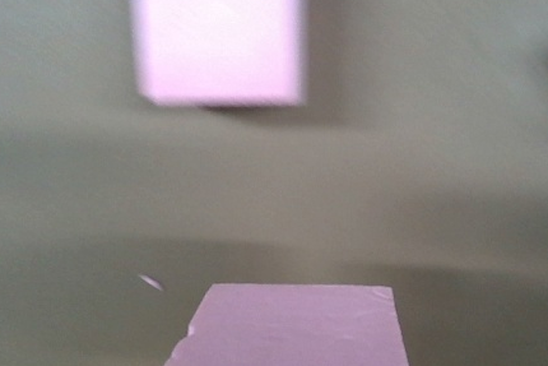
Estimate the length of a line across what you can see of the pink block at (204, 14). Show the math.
Actual span ~ 6.5 cm
Edge pixels: (133, 14), (302, 14)
Span in pixels = 302 - 133 = 169 px
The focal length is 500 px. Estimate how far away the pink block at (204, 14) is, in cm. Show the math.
Depth = focal length * actual span / span in pixels = 500 * 6.5 / 169 = 19.2 cm
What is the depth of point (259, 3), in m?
0.183
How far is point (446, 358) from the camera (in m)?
0.286
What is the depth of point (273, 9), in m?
0.183
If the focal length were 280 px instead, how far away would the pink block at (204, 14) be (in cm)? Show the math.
Depth = focal length * actual span / span in pixels = 280 * 6.5 / 169 = 10.8 cm
